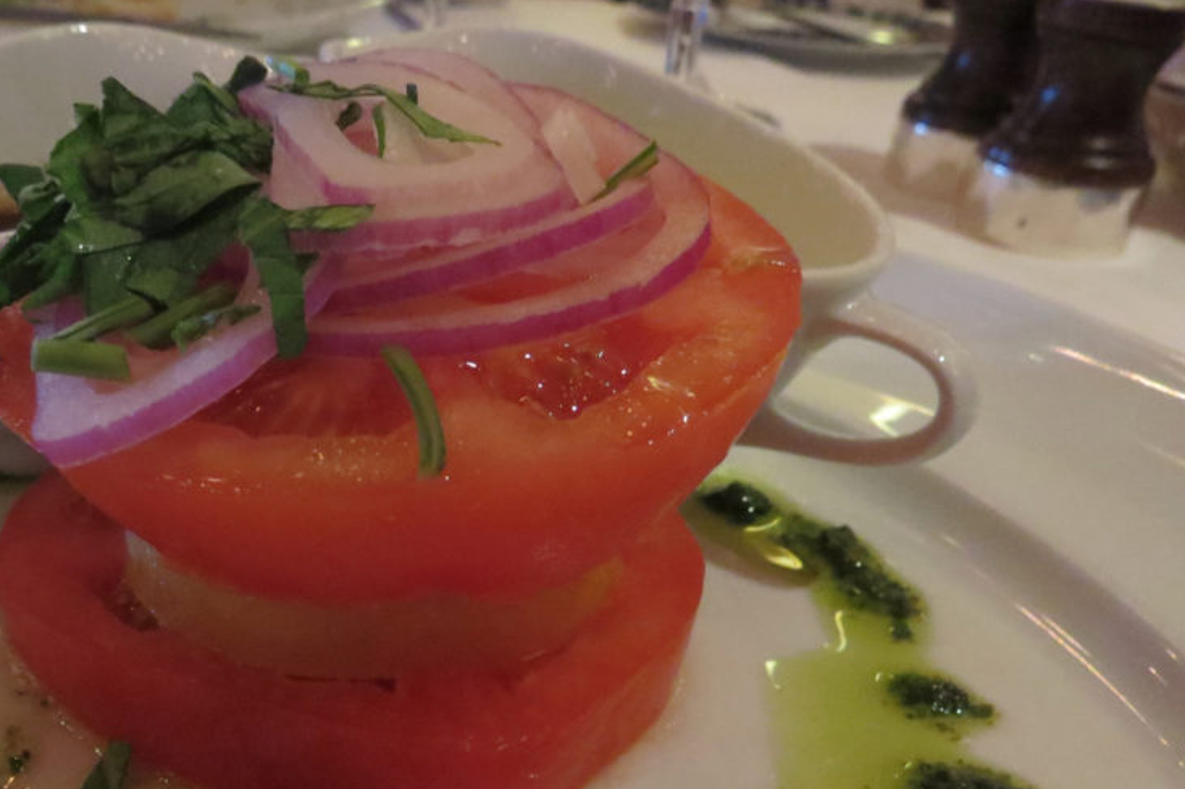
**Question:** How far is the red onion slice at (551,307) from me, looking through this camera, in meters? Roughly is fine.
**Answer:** Estimated at 0.18 meters.

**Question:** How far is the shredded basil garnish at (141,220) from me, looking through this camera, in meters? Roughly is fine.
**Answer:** Estimated at 0.19 meters.

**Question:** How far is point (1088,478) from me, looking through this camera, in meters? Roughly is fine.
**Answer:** Estimated at 0.26 meters.

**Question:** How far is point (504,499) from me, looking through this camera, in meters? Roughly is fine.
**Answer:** Estimated at 0.18 meters.

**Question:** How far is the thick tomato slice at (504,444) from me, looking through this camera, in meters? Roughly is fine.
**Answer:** Estimated at 0.18 meters.

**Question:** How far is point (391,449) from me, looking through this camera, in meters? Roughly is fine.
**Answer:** Estimated at 0.18 meters.

